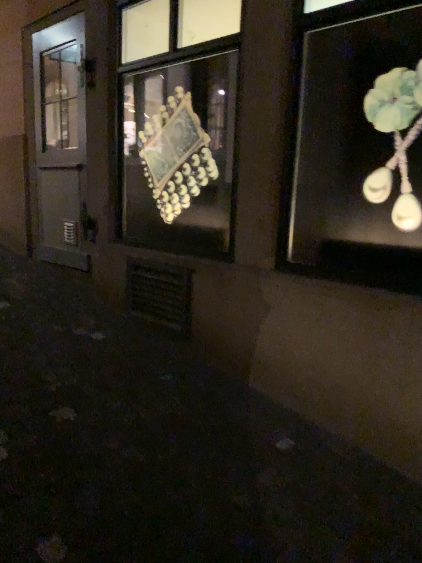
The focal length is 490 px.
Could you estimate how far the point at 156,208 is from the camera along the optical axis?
3.23 m

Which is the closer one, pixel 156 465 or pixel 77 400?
pixel 156 465

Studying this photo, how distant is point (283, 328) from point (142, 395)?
79 cm

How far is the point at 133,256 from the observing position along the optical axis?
335 centimetres

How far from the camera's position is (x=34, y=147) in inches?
170

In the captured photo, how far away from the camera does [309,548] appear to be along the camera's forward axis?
1626 mm

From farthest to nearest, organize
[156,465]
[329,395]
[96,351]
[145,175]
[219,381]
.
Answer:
[145,175] → [96,351] → [219,381] → [329,395] → [156,465]

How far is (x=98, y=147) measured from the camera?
145 inches

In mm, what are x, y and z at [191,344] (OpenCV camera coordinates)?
(-121, 388, 3007)

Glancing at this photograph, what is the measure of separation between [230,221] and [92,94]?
1782 mm

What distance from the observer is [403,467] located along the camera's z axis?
207 cm

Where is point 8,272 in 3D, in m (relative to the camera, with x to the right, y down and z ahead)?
(-1.71, -0.07, 4.13)

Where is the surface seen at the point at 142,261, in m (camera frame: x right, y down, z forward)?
(-0.46, -0.14, 3.28)

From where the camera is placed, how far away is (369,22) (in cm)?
212

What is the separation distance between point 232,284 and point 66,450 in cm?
122

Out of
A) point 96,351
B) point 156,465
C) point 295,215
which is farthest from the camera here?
point 96,351

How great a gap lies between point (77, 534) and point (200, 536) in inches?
15.8

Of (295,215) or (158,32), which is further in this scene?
(158,32)

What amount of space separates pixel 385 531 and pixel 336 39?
6.70 feet

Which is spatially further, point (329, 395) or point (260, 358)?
point (260, 358)

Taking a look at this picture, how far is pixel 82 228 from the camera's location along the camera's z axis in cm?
395

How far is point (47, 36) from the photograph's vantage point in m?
4.04

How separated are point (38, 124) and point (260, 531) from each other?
3.83 metres
